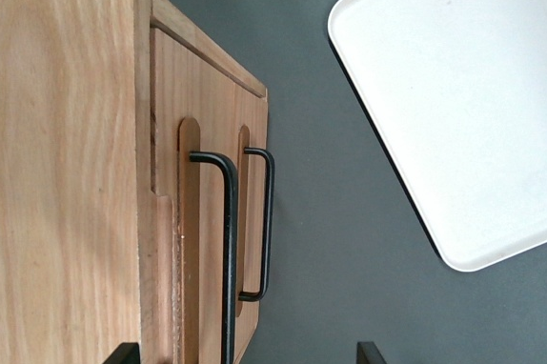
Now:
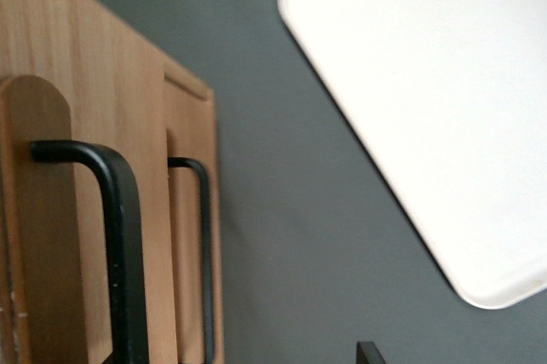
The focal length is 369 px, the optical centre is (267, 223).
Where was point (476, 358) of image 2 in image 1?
[451, 307]
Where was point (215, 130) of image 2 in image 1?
[267, 120]
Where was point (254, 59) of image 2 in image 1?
[303, 66]
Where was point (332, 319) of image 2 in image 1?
[345, 272]
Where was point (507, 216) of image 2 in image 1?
[485, 204]
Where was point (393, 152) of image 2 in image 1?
[404, 149]
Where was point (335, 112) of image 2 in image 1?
[363, 114]
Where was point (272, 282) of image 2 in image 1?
[301, 241]
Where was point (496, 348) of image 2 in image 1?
[466, 300]
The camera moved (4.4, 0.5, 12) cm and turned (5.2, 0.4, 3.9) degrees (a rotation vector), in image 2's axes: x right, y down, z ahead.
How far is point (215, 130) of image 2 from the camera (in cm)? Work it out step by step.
Match in image 1: (267, 120)
Lens distortion: small
Corrected for the turn = (267, 120) rotated by (-5.2, -0.4, -3.9) degrees = (259, 156)
Shift in x = 259 - 215 = 44 px
Pixels from centre = 259 - 267 = -8 px
Depth = (focal length * move right - pixels from centre * move ahead) / shift = (369 * 4.4 - (-8) * 12) / 44 = (1623.6 - (-96)) / 44 = 1719.6 / 44 = 39.1 cm
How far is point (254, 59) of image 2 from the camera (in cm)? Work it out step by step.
Match in image 1: (303, 66)
Lens distortion: small
Corrected for the turn = (303, 66) rotated by (-5.2, -0.4, -3.9) degrees = (290, 102)
Shift in y = 102 - 59 = 43 px
Pixels from centre = 102 - 223 = -121 px
Depth = (focal length * move down - pixels from centre * move ahead) / shift = (369 * 0.5 - (-121) * 12) / 43 = (184.5 - (-1452)) / 43 = 1636.5 / 43 = 38.1 cm
